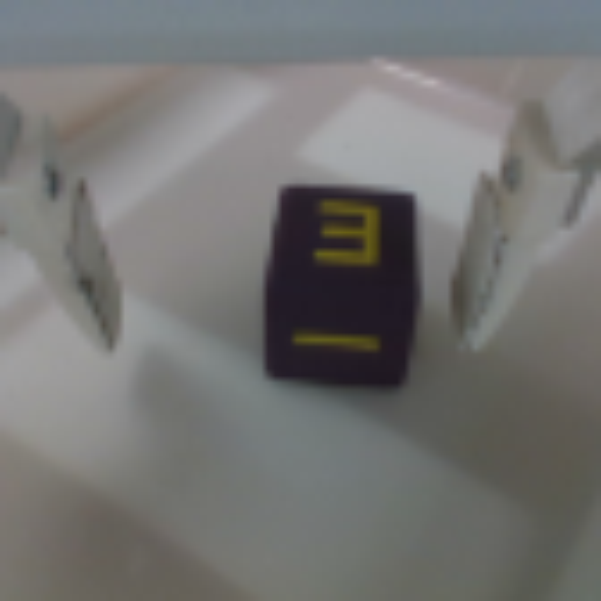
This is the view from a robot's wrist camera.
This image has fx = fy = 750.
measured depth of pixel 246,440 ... 6.9 inches
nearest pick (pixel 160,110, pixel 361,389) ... pixel 361,389
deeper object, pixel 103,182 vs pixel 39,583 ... pixel 103,182
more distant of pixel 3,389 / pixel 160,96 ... pixel 160,96
